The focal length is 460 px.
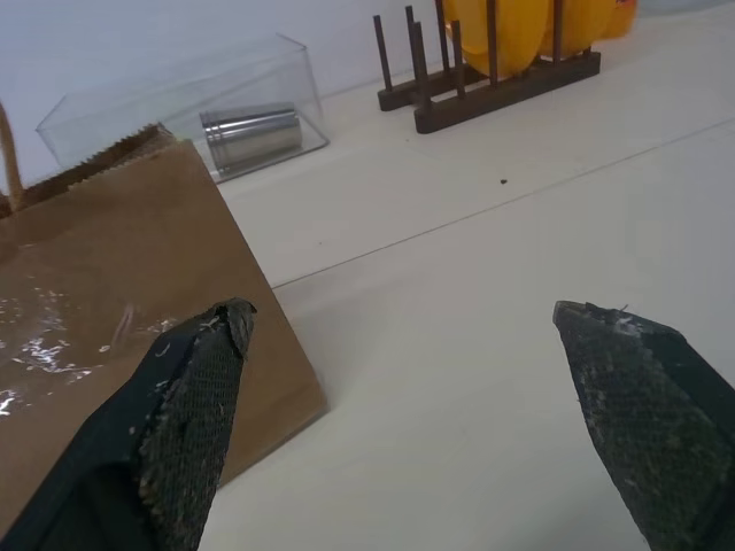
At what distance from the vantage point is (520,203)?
309mm

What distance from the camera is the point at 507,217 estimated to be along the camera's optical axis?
299 mm

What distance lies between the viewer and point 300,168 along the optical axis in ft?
1.480

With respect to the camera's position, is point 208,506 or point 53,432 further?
point 53,432

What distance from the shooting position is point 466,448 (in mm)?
166

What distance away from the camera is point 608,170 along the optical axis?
32.0cm

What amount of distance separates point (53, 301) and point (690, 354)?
17.0 cm

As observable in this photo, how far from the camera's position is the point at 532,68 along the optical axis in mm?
462

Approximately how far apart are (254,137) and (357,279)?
0.799 feet

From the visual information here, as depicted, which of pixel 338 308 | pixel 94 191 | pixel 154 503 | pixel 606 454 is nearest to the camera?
pixel 154 503

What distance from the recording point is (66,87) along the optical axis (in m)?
0.528

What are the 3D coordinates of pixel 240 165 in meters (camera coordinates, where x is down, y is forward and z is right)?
(-0.113, 0.454, -0.127)

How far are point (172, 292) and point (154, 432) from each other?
10.8cm

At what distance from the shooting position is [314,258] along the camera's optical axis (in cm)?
31.0

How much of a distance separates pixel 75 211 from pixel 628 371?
158 mm

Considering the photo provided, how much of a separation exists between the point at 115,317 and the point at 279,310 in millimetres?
57

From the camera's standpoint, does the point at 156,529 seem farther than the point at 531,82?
No

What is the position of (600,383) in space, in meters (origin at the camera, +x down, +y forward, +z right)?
(0.020, 0.084, 0.043)

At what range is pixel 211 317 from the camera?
88 mm

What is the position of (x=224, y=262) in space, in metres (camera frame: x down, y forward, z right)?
(-0.006, 0.167, -0.052)

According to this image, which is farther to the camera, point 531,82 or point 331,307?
point 531,82

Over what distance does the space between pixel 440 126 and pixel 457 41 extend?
0.297ft

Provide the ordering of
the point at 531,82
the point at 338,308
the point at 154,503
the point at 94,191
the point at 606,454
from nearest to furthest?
the point at 154,503 < the point at 606,454 < the point at 94,191 < the point at 338,308 < the point at 531,82
